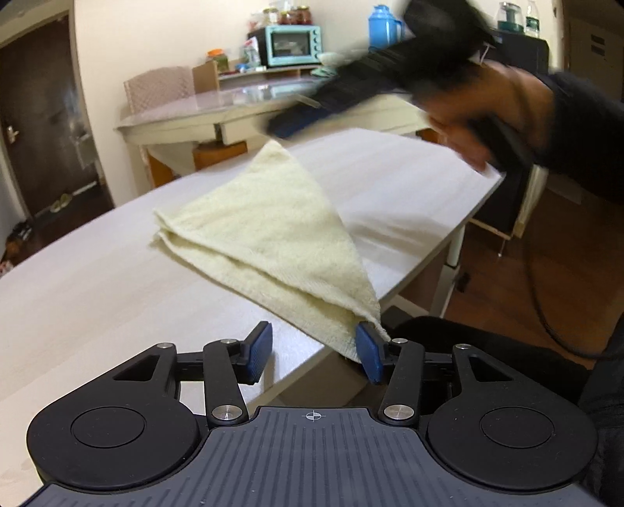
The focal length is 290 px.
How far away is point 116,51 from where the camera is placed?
43.50 inches

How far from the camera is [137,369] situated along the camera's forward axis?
0.08m

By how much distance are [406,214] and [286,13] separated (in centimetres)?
200.9

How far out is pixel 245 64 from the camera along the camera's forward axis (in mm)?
1628

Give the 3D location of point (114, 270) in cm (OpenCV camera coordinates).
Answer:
(-19.9, 1.3, 24.4)

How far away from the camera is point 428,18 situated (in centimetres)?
14.8

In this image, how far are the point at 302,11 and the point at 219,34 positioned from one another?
597mm

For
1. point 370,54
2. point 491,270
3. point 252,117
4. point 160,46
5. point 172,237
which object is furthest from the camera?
point 160,46

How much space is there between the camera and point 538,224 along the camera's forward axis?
1.40 metres

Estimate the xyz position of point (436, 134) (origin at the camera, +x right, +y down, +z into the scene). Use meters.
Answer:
(0.486, -0.485, 0.999)

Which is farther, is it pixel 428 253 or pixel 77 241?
pixel 77 241

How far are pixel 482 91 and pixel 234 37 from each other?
6.772 ft

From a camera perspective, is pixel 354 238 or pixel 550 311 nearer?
pixel 354 238

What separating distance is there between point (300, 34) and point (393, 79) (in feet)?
6.57

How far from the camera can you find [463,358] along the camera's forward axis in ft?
0.28

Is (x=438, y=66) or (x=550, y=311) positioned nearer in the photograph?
(x=438, y=66)

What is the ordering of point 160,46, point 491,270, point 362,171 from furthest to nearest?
point 160,46 > point 491,270 > point 362,171

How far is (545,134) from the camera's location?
0.520 feet

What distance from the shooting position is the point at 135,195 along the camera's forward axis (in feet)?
5.45

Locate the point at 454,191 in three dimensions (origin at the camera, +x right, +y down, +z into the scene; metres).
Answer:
(0.174, -0.082, 0.324)

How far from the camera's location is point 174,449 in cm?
4.4

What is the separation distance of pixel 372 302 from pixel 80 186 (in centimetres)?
333.7

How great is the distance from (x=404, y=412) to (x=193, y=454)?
0.160 feet
